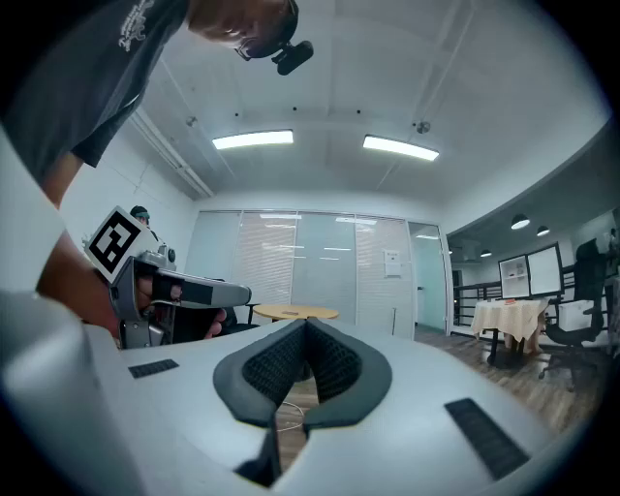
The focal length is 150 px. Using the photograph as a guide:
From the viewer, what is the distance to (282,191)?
9.740ft

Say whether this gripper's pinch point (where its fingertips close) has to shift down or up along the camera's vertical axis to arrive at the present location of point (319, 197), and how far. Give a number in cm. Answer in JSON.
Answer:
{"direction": "up", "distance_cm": 107.7}

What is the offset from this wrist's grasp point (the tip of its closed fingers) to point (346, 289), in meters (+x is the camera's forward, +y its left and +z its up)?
(2.227, -0.646, -0.651)

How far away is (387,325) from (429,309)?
1.48 meters

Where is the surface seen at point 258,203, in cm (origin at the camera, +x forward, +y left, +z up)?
(291.0, 104.2, 90.3)

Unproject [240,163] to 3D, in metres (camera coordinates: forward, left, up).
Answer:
(3.006, 1.589, 1.985)

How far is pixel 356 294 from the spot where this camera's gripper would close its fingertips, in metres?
2.46

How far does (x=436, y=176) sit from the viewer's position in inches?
103.33

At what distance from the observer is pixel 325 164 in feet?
9.73

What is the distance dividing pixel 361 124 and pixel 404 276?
2.83 meters

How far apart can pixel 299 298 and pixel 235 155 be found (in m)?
3.21

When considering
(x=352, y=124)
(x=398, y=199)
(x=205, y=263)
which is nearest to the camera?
(x=352, y=124)

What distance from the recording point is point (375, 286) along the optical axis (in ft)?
7.63

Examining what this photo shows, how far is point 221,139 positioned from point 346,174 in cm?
252.3

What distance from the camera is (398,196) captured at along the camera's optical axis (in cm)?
286.7

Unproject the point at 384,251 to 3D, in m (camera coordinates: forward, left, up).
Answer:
(2.502, -1.400, -0.083)

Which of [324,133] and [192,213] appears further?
[192,213]

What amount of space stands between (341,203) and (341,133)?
135.6cm

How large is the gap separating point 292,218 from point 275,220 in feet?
1.05

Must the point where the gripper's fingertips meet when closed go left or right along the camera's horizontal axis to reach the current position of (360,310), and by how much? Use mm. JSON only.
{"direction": "right", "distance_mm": 880}

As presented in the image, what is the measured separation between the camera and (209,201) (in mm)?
2986

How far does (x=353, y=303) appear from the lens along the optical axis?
2258mm

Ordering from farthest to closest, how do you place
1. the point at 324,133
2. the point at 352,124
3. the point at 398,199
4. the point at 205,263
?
1. the point at 398,199
2. the point at 205,263
3. the point at 324,133
4. the point at 352,124

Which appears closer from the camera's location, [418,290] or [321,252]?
[321,252]

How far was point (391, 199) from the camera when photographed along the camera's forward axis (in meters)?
2.85

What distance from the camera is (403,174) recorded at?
9.263 feet
